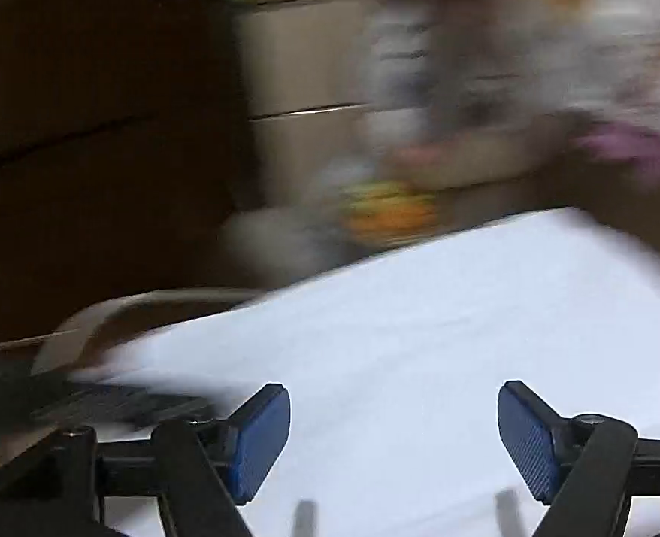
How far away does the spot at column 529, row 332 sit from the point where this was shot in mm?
The camera is 274 mm from the spot at column 529, row 332.
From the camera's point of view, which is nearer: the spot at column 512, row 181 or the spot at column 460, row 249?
I'd say the spot at column 460, row 249.
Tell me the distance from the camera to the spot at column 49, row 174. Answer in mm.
Estimated at 492 mm.
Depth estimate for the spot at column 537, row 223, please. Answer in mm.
The depth is 355 mm.
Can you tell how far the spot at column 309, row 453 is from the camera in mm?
Its depth is about 240 mm.
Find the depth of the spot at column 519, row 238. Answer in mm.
About 345 mm.
